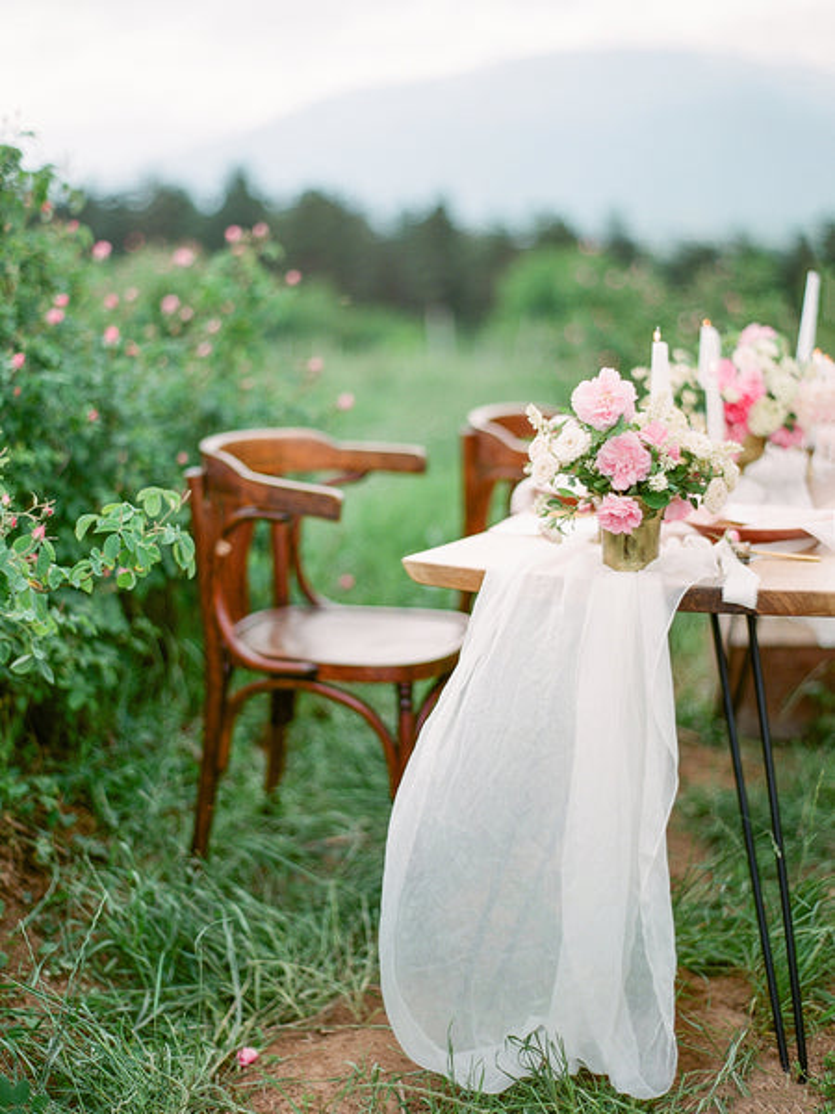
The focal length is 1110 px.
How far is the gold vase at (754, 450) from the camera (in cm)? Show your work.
Endpoints: (753, 435), (742, 472)
Real span ≈ 8.4 cm
Span in pixels = √((753 - 742)² + (472 - 435)²) = 39 px
Depth = focal length · real span / span in pixels = 1110 · 8.4 / 39 = 239.1 cm
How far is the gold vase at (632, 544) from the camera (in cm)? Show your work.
Endpoints: (644, 506), (644, 568)
Real span ≈ 9.6 cm
Span in pixels = 568 - 506 = 62 px
Depth = focal length · real span / span in pixels = 1110 · 9.6 / 62 = 171.9 cm
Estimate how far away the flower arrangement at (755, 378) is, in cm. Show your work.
Endpoints: (755, 323), (759, 438)
Real span ≈ 24.7 cm
Span in pixels = √((759 - 755)² + (438 - 323)²) = 115 px
Depth = focal length · real span / span in pixels = 1110 · 24.7 / 115 = 238.4 cm
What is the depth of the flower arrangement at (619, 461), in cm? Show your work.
Endpoints: (528, 452), (735, 451)
Real span ≈ 31.0 cm
Span in pixels = √((735 - 528)² + (452 - 451)²) = 207 px
Depth = focal length · real span / span in pixels = 1110 · 31.0 / 207 = 166.2 cm
